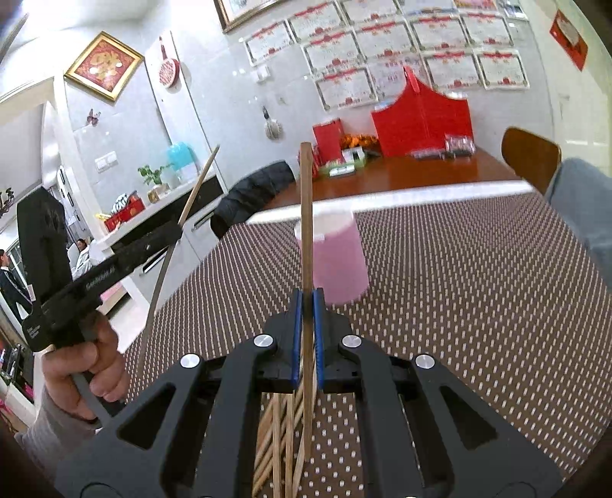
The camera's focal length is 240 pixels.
- the surface at (348, 197) observed depth: 63.4 cm.
- the surface at (496, 170) camera range: 49.6 cm.
- depth of the surface at (240, 203): 85.8 cm.
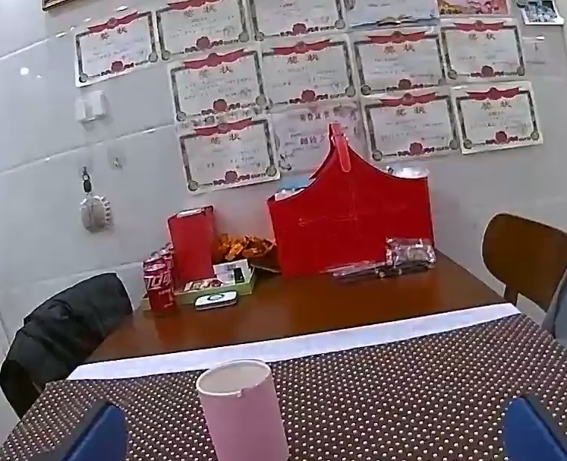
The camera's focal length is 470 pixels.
- the surface at (553, 182) observed depth: 132.9 cm.
- the surface at (347, 385) camera range: 61.4 cm.
- depth of the surface at (113, 203): 139.8 cm.
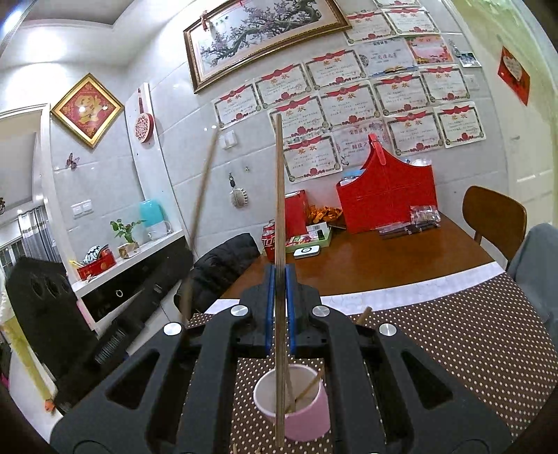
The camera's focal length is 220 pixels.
- the surface at (259, 228) observed depth: 123.0 cm.
- the surface at (173, 159) camera range: 130.1 cm.
- depth of the surface at (103, 156): 113.8 cm.
